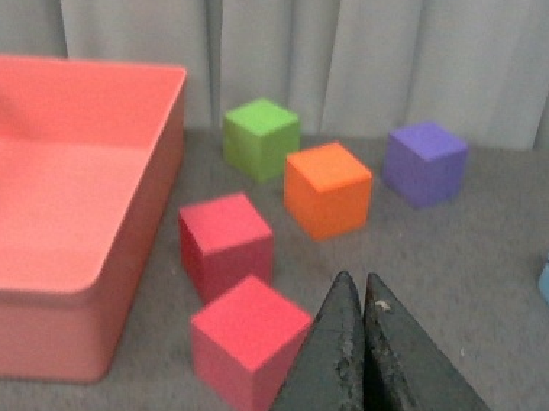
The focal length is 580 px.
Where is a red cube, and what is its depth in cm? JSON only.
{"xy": [249, 343], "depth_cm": 36.6}
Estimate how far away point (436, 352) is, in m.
0.078
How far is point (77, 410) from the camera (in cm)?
38.3
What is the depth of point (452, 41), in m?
0.653
